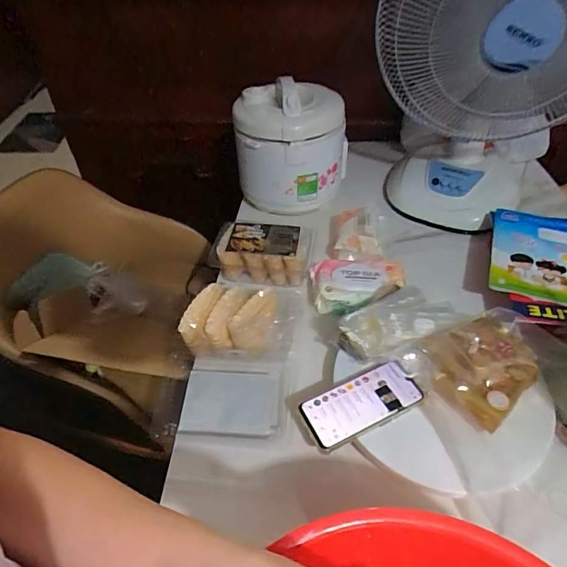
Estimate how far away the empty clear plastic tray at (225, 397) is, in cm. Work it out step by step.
Endpoints: (183, 397), (281, 396)
Physical span ≈ 14.8 cm
Span in the image = √((281 − 183)² + (397 − 396)²) = 98 px
Focal length ≈ 440 px
Distance from the camera = focal length × physical span ÷ span in the image = 440 × 14.8 ÷ 98 = 66.4 cm
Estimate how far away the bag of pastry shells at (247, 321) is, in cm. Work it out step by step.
Endpoints: (180, 318), (297, 321)
Physical span ≈ 19.3 cm
Span in the image = √((297 − 180)² + (321 − 318)²) = 117 px
Distance from the camera = focal length × physical span ÷ span in the image = 440 × 19.3 ÷ 117 = 72.6 cm
